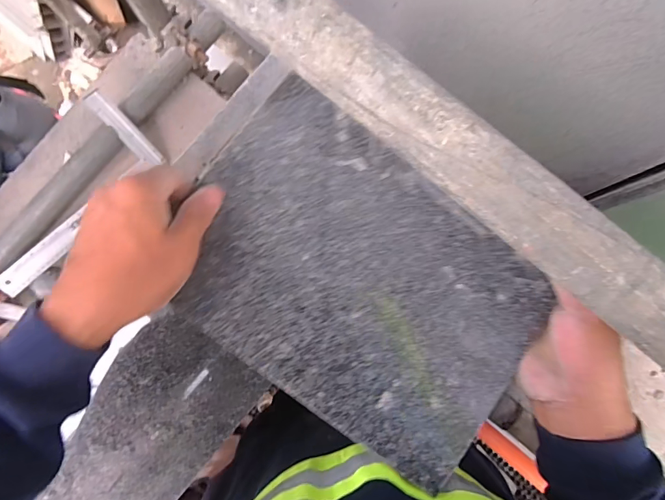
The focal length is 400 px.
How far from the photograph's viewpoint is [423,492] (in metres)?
0.280

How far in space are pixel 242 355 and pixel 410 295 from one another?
133 millimetres

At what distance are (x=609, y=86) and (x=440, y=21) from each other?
9.80 inches

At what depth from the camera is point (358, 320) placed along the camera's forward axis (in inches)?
11.82

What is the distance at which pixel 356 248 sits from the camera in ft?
1.017

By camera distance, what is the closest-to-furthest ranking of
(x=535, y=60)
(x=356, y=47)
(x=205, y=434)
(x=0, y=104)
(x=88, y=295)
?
(x=88, y=295) < (x=356, y=47) < (x=205, y=434) < (x=535, y=60) < (x=0, y=104)

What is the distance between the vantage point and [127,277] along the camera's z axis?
234 millimetres

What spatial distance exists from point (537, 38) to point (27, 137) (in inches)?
36.79

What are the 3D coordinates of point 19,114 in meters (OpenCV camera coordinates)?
(-0.616, -0.265, 0.807)

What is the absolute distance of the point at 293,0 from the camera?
0.812 feet

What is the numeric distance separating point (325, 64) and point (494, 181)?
125 millimetres

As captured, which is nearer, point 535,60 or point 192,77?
point 535,60

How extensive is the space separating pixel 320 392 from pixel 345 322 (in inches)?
2.12

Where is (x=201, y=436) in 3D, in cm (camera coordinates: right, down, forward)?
(-11.5, 16.4, 34.6)

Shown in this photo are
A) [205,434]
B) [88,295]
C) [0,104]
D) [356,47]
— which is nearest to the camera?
[88,295]

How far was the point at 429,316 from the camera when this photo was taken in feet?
1.004

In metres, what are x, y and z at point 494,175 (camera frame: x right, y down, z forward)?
(0.094, -0.043, 0.236)

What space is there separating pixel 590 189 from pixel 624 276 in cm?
50.6

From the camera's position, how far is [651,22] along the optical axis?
1.326 ft

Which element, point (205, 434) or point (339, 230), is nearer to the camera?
point (339, 230)

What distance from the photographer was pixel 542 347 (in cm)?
29.8

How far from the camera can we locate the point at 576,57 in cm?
49.7

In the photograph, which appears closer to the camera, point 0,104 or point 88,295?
point 88,295
